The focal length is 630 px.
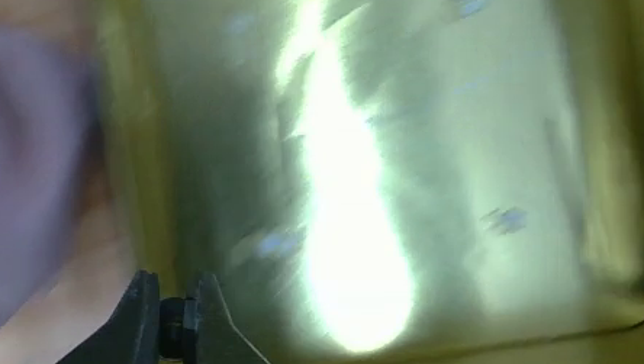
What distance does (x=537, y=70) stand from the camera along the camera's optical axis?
0.233 metres

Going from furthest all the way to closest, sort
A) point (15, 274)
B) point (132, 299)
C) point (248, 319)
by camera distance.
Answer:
point (248, 319) → point (15, 274) → point (132, 299)

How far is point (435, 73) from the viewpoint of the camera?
9.08 inches

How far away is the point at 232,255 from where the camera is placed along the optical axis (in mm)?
224

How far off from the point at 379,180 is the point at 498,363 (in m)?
0.074

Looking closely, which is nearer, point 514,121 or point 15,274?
point 15,274

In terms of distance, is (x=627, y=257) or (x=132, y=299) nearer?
(x=132, y=299)

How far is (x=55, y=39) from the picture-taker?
22.4cm

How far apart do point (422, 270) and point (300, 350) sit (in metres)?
0.052

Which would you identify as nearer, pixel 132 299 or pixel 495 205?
pixel 132 299

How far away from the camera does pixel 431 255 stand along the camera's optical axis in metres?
0.230

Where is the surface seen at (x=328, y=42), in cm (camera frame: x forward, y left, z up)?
(22.8, -0.1, 4.9)

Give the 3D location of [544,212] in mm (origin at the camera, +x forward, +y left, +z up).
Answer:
(232, -75, -11)

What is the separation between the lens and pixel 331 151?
0.748 feet

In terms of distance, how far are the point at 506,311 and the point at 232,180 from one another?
106mm

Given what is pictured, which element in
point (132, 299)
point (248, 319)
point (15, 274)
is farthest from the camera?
point (248, 319)

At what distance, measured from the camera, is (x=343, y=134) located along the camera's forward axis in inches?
8.99

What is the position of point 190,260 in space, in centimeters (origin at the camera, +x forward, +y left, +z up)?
(22.2, 4.8, -2.9)

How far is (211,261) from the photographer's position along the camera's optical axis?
0.223 metres

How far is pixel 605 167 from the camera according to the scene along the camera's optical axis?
23.4 centimetres

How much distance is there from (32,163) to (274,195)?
0.086m

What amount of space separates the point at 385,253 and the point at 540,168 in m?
0.060

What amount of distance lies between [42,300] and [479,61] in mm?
182
